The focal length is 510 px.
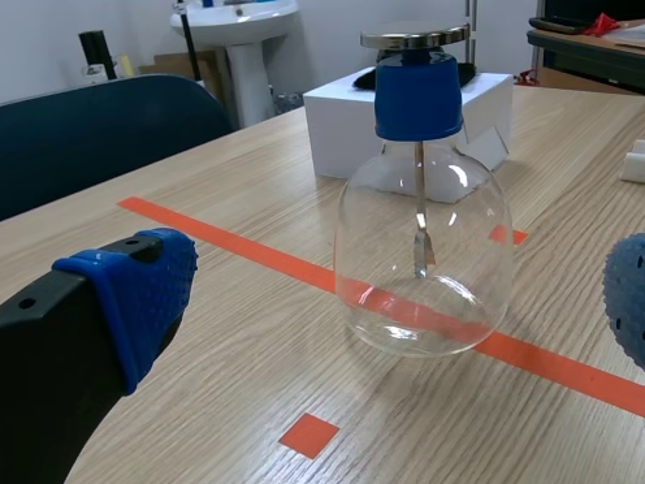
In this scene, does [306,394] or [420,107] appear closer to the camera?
[420,107]

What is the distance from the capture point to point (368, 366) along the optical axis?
0.850 feet

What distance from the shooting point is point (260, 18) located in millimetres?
2157

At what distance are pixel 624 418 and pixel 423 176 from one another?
5.40 inches

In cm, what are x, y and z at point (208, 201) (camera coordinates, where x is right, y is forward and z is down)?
(-10.2, 46.9, -3.7)

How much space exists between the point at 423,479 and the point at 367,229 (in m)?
0.105

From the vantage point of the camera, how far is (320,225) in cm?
40.3

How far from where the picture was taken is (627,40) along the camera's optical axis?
89.2 centimetres

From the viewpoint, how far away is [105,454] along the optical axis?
228 mm

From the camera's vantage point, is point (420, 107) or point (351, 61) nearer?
point (420, 107)

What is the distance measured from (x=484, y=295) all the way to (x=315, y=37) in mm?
2529

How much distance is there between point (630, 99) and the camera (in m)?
0.620

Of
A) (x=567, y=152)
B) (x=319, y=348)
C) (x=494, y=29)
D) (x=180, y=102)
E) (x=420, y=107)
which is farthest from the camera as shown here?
(x=494, y=29)

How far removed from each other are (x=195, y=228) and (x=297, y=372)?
19.9 cm

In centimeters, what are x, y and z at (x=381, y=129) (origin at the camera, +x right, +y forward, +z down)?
(2.6, 22.3, -4.9)

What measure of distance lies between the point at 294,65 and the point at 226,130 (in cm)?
205.8

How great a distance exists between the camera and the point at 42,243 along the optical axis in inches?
16.84

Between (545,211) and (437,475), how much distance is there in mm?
252

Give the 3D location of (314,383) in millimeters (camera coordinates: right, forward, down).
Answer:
(-4, 253, 70)

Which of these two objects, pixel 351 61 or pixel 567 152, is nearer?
pixel 567 152

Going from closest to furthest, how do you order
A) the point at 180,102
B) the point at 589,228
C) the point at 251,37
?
the point at 589,228, the point at 180,102, the point at 251,37

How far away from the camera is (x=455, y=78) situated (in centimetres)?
20.9

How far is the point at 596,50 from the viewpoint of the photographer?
882 mm
